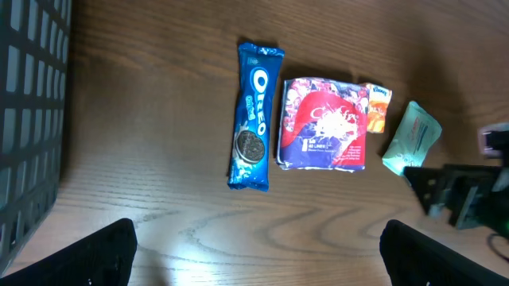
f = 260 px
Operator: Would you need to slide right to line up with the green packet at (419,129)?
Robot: yes
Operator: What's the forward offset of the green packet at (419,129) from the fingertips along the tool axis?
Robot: 13.1 in.
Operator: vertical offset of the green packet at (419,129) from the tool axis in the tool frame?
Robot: 3.9 in down.
